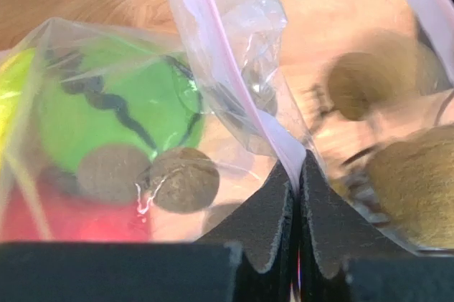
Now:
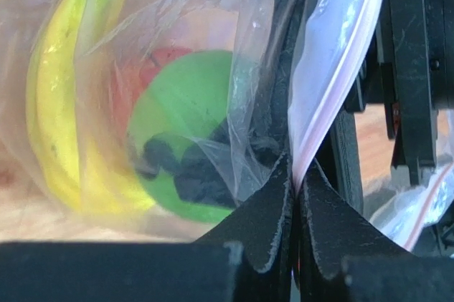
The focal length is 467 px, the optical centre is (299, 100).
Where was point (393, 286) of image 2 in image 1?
on the gripper
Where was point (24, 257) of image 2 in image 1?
on the gripper
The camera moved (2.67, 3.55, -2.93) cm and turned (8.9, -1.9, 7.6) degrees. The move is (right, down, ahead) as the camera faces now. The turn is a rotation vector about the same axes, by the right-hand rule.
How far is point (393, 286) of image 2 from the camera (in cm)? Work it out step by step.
Same point in image 1: it moves with the camera, so can't triangulate
Depth: about 3.2 cm
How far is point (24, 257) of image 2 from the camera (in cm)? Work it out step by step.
Same point in image 1: it moves with the camera, so can't triangulate
Depth: about 3.3 cm
